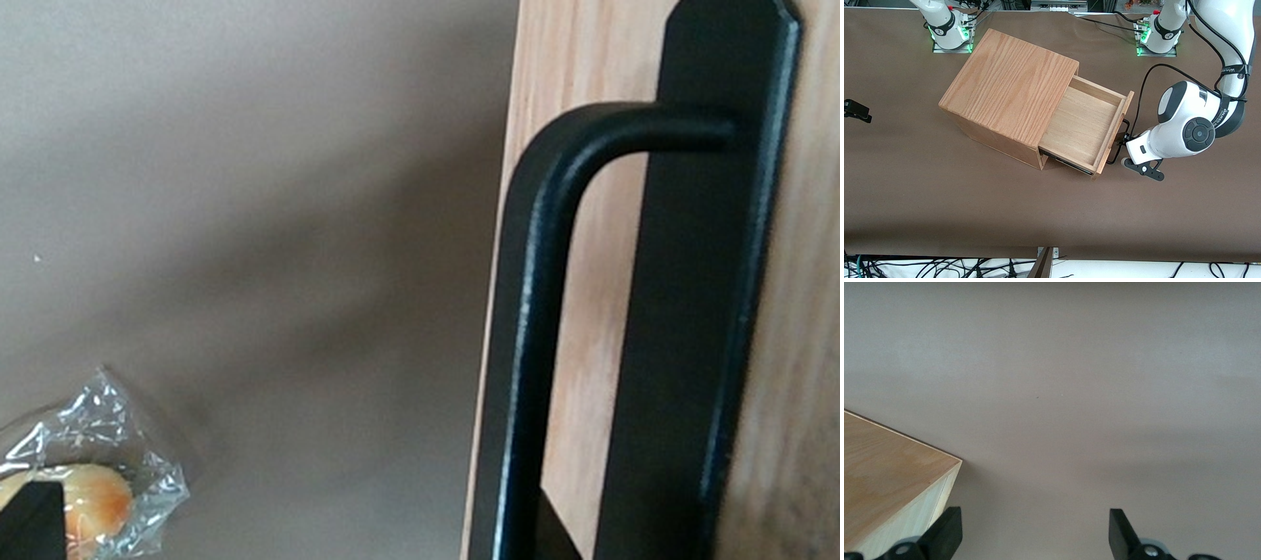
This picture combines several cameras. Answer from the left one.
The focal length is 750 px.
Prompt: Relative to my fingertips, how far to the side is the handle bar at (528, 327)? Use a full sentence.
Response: The horizontal offset in the image from the tool tip to the handle bar at (528, 327) is 4.0 centimetres to the right.

